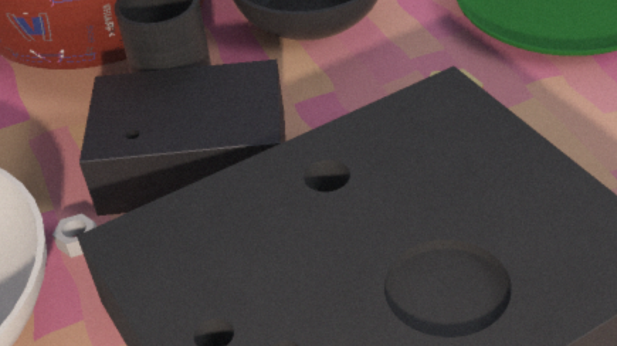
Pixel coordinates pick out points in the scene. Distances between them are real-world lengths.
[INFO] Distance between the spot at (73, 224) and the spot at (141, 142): 56 mm
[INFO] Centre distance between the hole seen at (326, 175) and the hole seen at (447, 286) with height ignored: 89 mm
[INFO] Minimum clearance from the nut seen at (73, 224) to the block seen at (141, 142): 9 mm
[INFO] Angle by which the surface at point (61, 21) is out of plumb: 12°
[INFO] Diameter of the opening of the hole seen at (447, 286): 54 mm
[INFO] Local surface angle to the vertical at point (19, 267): 49°
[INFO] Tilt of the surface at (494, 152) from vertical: 90°
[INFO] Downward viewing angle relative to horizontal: 43°
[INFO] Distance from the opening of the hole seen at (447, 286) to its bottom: 6 mm
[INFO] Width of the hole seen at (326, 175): 23 mm
